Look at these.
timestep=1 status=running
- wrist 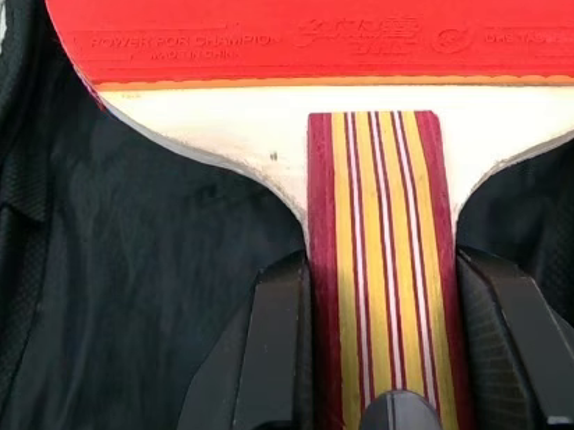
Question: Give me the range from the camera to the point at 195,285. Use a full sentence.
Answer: From the lens, the point at 195,285 is about 12.2 centimetres away.

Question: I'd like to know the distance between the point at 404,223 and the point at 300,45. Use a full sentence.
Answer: distance from the point at 404,223 to the point at 300,45 is roughly 4.7 centimetres

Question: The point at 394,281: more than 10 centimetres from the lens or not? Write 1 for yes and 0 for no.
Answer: 0

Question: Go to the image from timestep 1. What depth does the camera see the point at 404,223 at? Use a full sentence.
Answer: The point at 404,223 appears at a camera distance of 9.1 centimetres.

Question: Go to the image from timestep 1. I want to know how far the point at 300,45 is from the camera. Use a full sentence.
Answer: The point at 300,45 is at a depth of 11.5 centimetres.

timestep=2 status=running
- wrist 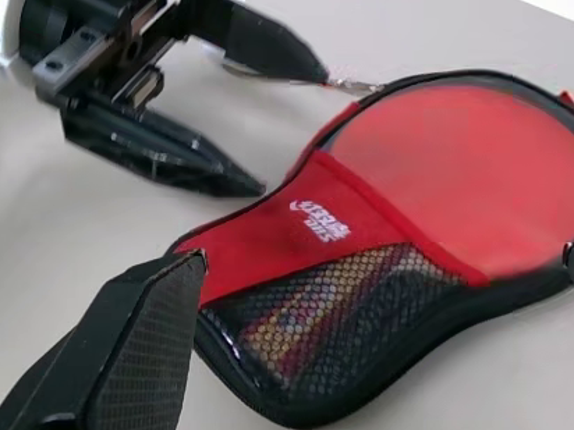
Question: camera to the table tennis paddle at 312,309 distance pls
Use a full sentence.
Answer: The range from the camera to the table tennis paddle at 312,309 is 25.0 centimetres.

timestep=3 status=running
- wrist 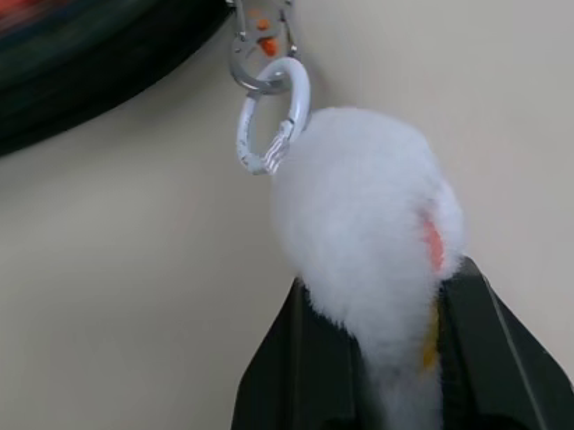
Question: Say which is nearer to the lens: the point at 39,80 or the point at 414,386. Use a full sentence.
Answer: From the camera's viewpoint, the closer of the point at 39,80 and the point at 414,386 is the point at 414,386.

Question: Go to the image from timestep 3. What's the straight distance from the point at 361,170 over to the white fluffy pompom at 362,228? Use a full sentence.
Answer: Taking depth into account, the point at 361,170 and the white fluffy pompom at 362,228 are 0.8 centimetres apart.

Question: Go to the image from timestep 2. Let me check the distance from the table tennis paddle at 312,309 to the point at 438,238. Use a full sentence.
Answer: The table tennis paddle at 312,309 and the point at 438,238 are 8.0 centimetres apart.

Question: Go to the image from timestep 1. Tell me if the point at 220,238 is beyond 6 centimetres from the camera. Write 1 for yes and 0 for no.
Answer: 1

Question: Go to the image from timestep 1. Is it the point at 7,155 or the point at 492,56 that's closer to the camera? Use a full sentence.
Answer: Out of the point at 7,155 and the point at 492,56, closest to the camera is the point at 492,56.

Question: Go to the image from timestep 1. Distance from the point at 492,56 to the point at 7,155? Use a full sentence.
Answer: Going straight from the point at 7,155 to the point at 492,56 covers 11.6 centimetres.

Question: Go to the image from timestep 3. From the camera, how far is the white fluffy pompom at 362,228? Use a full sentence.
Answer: The camera is separated from the white fluffy pompom at 362,228 by 6.9 centimetres.

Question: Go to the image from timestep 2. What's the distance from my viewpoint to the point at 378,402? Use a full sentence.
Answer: The distance between the camera and the point at 378,402 comes out to 24.6 centimetres.

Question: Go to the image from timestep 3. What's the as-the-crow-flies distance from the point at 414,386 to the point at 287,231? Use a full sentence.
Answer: Measured in 3D, the distance from the point at 414,386 to the point at 287,231 is 2.6 centimetres.

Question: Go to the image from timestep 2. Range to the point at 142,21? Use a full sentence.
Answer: The point at 142,21 is at a depth of 22.9 centimetres.

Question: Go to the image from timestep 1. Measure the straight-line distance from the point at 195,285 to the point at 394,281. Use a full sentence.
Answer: The actual distance between the point at 195,285 and the point at 394,281 is close to 5.3 centimetres.

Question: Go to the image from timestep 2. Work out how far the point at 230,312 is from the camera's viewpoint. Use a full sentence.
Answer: The point at 230,312 is at a depth of 25.0 centimetres.

